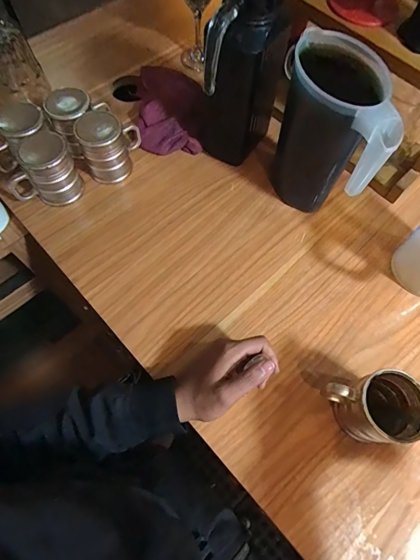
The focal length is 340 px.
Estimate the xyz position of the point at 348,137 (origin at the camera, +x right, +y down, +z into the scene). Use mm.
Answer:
(173, -178, 431)

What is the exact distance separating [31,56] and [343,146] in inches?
23.38

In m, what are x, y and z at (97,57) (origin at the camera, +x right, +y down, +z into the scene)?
(-0.242, -0.476, 0.737)

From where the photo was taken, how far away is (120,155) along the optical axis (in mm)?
553

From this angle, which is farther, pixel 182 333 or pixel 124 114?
pixel 124 114

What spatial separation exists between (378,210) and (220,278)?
30.0 cm

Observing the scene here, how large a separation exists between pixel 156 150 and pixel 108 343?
20.87 inches

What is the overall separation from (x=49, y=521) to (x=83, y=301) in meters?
0.64

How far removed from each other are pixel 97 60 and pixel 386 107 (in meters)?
0.62

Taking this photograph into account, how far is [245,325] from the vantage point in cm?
49.1

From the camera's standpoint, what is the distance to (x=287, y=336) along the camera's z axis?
0.49 meters

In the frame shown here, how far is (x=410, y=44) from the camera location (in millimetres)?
456

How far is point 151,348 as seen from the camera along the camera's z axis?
0.47 m

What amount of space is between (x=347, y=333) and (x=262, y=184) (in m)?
0.28

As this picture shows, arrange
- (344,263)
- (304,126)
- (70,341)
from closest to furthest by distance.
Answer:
(304,126) → (344,263) → (70,341)

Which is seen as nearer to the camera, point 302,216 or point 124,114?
point 302,216

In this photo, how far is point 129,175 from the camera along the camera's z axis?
1.969 ft

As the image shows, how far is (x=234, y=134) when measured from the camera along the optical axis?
55.3 cm

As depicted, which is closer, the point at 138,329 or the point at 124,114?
the point at 138,329

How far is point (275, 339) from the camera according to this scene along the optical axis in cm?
48.2

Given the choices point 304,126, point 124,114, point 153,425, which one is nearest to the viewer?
point 153,425

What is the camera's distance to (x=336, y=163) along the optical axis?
1.576 feet

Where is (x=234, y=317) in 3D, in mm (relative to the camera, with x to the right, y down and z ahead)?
(35, 54, 496)
